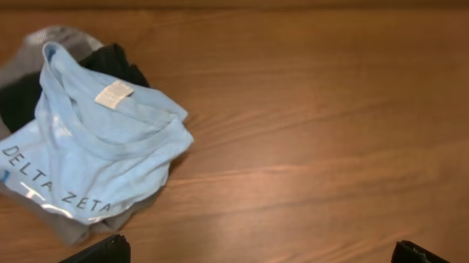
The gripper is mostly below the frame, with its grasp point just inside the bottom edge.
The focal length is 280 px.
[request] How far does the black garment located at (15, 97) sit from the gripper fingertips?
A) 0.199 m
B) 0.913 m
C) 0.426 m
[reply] C
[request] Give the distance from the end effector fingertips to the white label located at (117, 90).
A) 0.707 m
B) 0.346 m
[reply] B
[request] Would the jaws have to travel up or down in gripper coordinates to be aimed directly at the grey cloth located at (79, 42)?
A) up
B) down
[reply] A
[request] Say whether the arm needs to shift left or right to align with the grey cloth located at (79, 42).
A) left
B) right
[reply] A
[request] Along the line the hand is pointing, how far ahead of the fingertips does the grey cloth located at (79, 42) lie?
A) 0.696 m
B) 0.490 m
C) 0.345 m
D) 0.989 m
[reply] C
